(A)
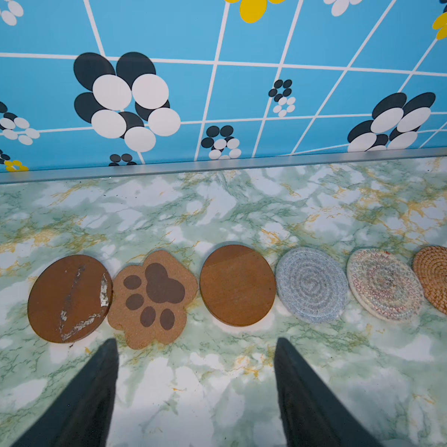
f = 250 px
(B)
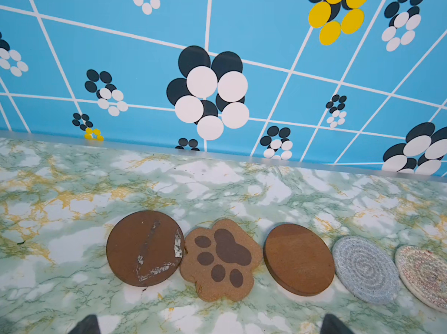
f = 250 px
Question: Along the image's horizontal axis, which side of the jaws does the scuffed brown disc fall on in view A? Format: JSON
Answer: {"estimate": "left"}

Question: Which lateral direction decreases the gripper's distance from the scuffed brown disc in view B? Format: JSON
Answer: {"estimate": "left"}

